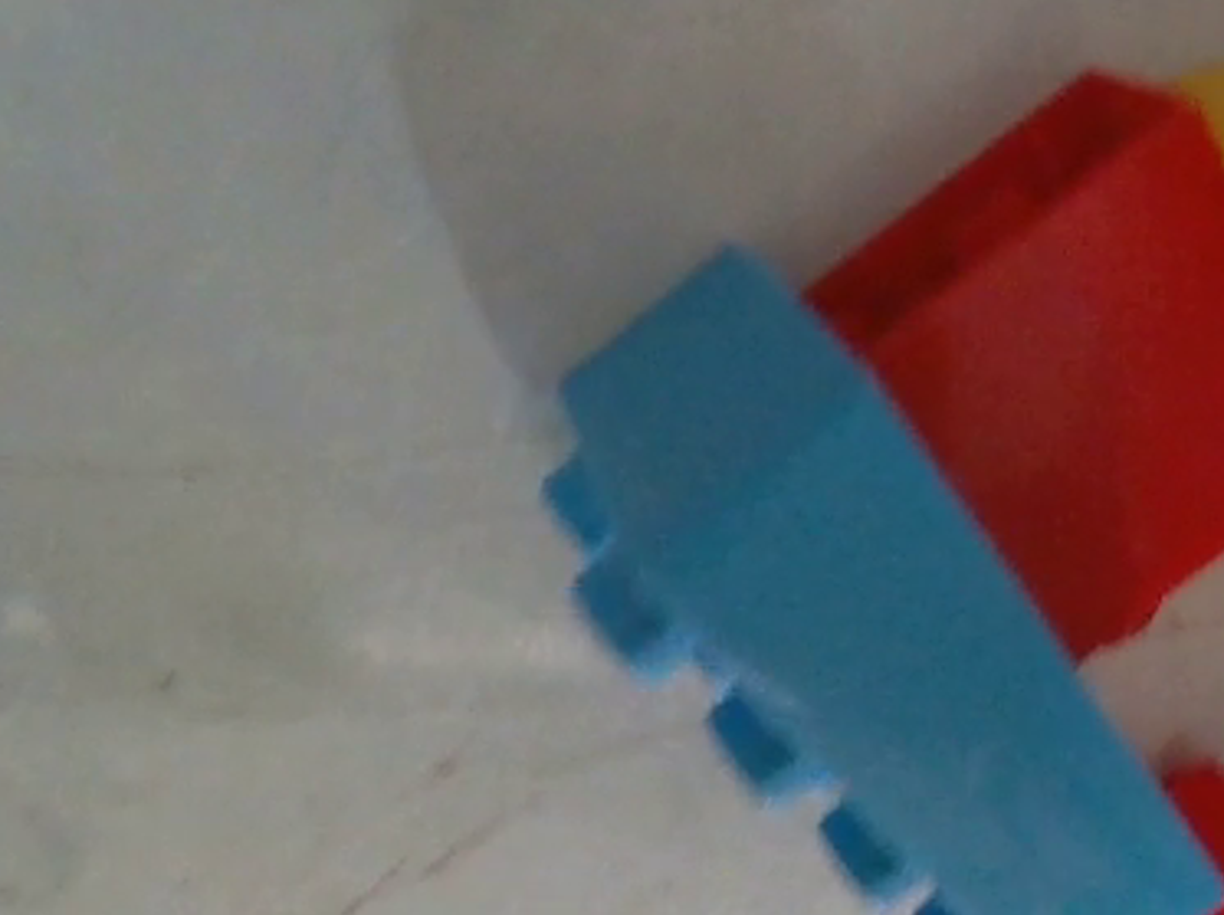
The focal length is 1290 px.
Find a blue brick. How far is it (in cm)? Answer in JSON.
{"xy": [776, 539], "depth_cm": 8.1}
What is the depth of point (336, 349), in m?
0.098
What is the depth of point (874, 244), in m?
0.105
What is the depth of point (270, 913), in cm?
12.2
